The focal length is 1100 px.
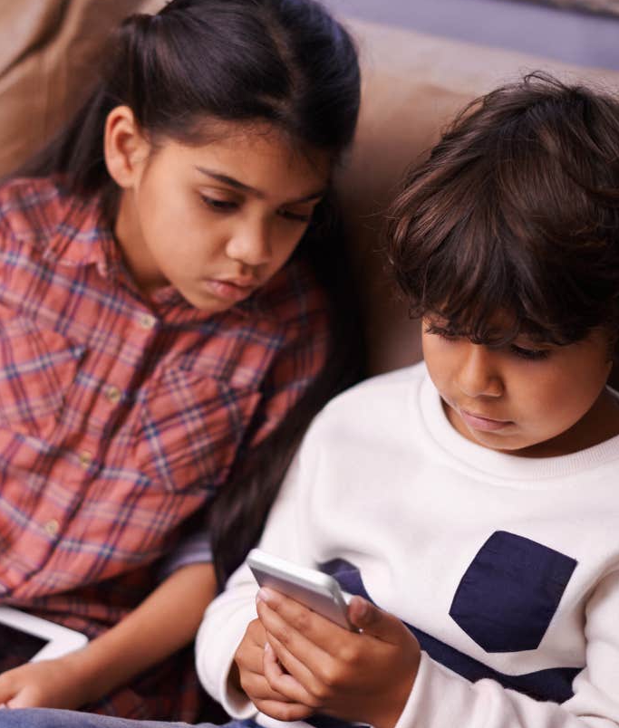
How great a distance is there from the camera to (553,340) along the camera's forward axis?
2.72 feet

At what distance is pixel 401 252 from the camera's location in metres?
0.90

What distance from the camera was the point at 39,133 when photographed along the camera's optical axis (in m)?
1.42

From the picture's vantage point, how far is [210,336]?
121cm

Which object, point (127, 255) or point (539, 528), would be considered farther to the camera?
point (127, 255)

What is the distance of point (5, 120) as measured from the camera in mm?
1412

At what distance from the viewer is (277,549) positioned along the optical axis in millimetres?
1097

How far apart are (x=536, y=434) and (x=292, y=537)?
1.01 ft

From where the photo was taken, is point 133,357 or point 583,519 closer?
point 583,519

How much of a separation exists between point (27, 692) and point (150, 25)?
0.68 meters

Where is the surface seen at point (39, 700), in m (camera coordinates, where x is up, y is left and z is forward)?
(-0.32, 0.26, 1.06)

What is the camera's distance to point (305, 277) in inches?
48.5

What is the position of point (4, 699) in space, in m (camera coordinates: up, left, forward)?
(-0.33, 0.30, 1.07)

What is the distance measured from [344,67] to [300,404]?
13.9 inches

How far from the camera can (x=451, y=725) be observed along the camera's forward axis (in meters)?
0.84

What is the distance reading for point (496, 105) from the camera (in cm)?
91

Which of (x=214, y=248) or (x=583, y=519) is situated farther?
(x=214, y=248)

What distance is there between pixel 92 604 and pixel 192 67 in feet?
1.92

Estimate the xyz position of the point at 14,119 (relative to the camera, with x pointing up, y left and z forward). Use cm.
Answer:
(31, 38, 141)

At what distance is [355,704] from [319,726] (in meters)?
0.10

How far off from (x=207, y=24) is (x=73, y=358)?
384 mm
